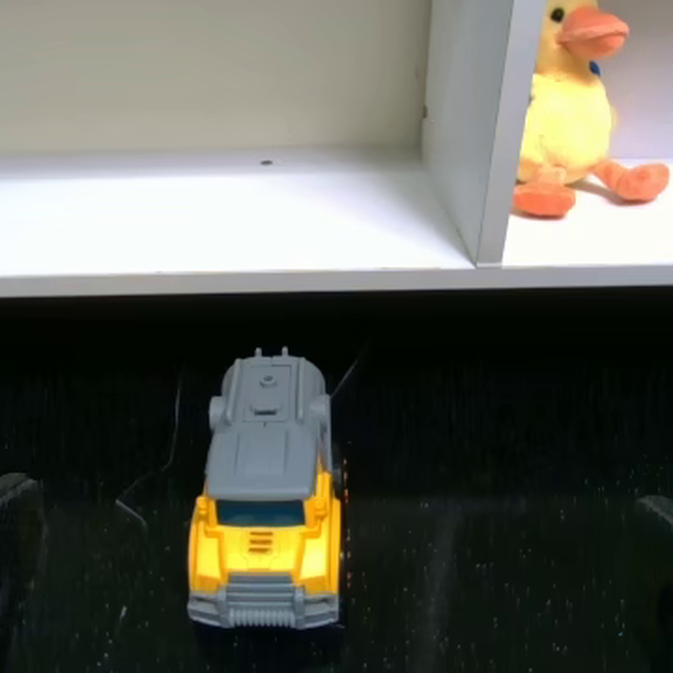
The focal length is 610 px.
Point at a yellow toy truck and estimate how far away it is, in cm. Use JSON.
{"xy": [266, 526], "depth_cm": 21.6}
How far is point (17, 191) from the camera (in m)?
0.392
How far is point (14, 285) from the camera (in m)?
0.302
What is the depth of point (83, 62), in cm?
41.7
